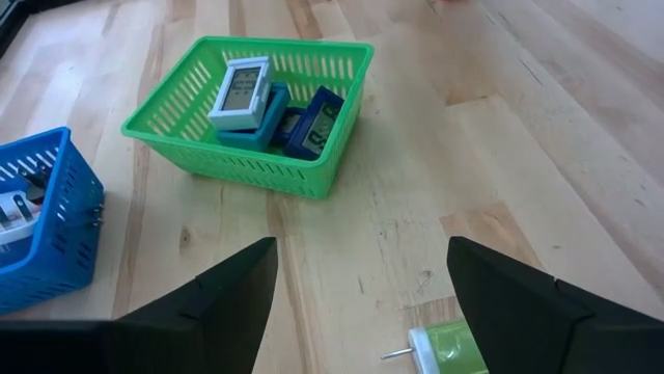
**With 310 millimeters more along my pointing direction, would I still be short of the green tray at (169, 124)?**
no

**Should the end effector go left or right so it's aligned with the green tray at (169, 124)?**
left

